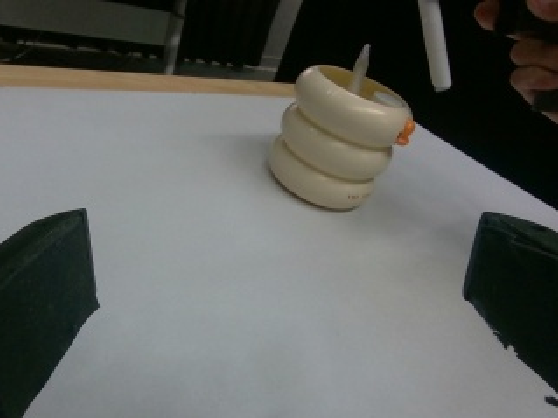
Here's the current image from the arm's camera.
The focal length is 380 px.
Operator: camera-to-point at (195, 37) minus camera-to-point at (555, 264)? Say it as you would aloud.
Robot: two hundred twenty-eight centimetres
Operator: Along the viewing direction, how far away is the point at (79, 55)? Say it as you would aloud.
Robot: one hundred ninety-three centimetres
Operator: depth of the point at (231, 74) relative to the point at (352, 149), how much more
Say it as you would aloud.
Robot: two hundred twenty-six centimetres
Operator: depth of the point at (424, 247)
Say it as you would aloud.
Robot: thirty-five centimetres
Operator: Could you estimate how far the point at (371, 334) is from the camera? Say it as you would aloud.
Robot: twenty-four centimetres
